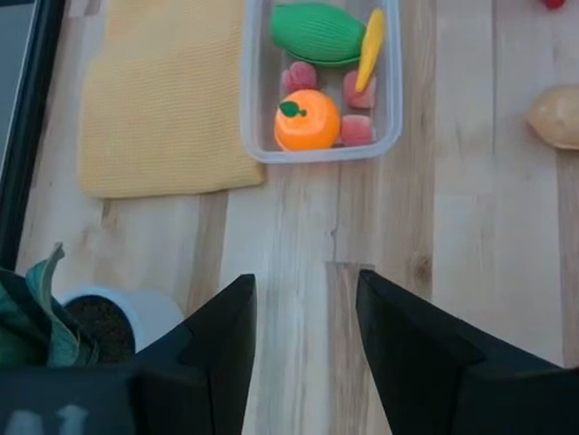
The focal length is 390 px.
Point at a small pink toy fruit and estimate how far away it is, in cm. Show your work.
Location: (356, 133)
Edge pixels: (340, 130), (373, 130)
Span in pixels = 373 - 340 = 33 px
Real span: about 2.6 cm
Depth = focal length * real span / span in pixels = 390 * 2.6 / 33 = 30.7 cm
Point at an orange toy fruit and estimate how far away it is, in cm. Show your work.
Location: (308, 121)
Edge pixels: (275, 120), (339, 120)
Span in pixels = 339 - 275 = 64 px
Real span: about 5.0 cm
Depth = focal length * real span / span in pixels = 390 * 5.0 / 64 = 30.5 cm
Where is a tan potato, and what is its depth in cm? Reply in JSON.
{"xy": [575, 121], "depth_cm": 26.8}
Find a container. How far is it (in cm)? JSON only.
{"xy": [265, 61], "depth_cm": 34.2}
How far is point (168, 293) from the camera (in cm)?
35.5
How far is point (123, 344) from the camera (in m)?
0.28
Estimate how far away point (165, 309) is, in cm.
32.8
